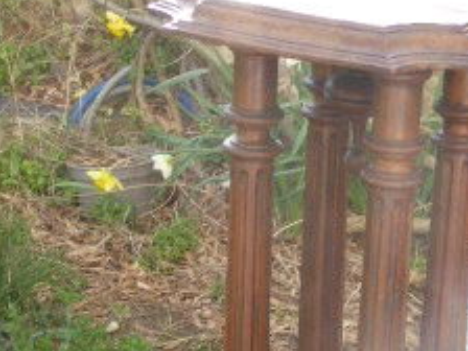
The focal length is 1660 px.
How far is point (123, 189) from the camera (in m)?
4.194
